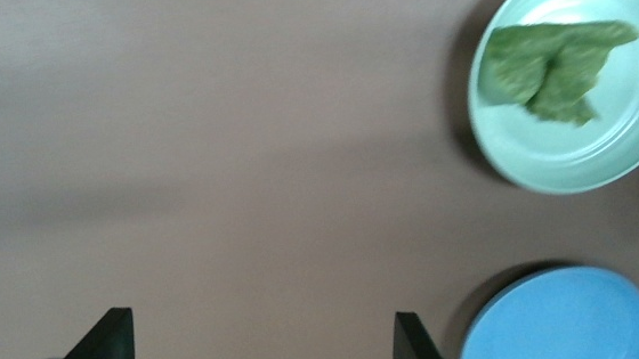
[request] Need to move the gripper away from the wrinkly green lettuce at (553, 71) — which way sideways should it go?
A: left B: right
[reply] A
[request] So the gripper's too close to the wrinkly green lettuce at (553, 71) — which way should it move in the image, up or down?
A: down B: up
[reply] A
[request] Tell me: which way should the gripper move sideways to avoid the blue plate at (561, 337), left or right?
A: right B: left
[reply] B
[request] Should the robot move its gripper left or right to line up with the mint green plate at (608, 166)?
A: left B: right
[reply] B
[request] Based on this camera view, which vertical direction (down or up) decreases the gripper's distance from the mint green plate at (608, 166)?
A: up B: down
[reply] A
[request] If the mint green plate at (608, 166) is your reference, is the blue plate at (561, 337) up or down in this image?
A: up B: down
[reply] B
